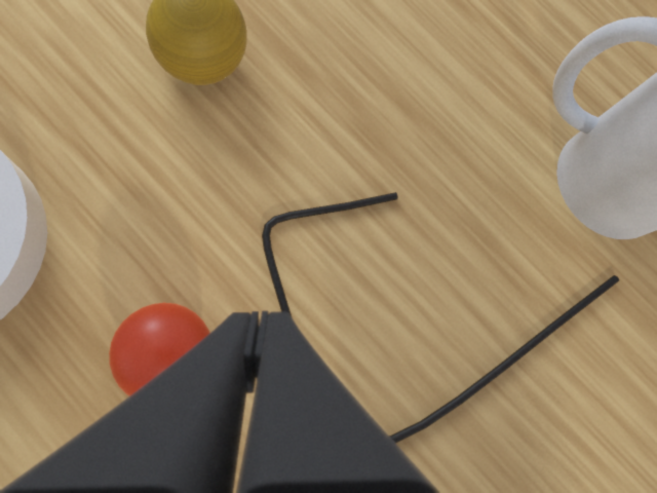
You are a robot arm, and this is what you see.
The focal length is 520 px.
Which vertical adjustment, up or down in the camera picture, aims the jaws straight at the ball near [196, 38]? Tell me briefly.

Up from the camera's view.

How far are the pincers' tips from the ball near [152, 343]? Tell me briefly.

Approximately 3.3 inches.

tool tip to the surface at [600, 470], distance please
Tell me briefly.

approx 8.5 inches

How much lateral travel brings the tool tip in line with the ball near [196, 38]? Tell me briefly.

Approximately 1.5 inches to the left.

